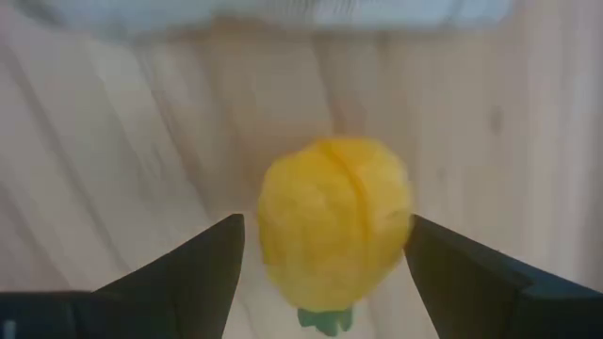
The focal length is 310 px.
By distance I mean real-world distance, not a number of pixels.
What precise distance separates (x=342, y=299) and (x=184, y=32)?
98mm

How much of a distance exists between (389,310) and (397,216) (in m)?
0.080

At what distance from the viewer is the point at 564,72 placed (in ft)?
0.394

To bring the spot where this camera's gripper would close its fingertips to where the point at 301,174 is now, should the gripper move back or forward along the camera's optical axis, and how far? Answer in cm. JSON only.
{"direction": "back", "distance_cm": 1.8}

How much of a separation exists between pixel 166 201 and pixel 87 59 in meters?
0.053

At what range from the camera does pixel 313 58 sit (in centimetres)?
10.5

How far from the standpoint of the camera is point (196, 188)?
115mm

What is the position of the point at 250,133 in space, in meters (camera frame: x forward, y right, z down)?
(0.110, -0.018, -0.014)

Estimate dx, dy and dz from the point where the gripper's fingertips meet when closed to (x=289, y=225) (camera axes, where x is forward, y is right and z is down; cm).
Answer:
(-1.9, -1.3, -0.2)

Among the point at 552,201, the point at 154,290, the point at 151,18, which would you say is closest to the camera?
the point at 154,290

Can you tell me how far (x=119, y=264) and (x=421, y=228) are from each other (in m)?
0.114

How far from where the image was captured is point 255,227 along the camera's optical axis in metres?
0.124

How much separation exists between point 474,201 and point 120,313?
13.9cm

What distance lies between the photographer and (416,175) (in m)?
0.127

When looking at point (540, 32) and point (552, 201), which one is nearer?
point (540, 32)

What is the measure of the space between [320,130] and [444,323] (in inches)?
2.83

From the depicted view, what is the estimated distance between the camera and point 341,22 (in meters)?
0.091

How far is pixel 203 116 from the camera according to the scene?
106mm

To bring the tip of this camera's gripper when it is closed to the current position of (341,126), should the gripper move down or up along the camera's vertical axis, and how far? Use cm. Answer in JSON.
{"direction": "up", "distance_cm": 3.5}

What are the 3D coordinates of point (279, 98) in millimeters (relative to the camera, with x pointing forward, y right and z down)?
(108, -7, -26)

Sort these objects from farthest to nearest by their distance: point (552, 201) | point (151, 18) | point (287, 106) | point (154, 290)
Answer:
point (552, 201), point (287, 106), point (151, 18), point (154, 290)

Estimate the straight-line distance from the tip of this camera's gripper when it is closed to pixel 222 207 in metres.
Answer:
0.042

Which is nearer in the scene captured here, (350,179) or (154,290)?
(154,290)

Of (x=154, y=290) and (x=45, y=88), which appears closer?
(x=154, y=290)

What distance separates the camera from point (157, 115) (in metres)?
0.104

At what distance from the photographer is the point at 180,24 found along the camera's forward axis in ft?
0.272

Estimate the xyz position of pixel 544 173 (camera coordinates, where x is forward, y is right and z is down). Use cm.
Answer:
(13.6, 11.0, 0.1)
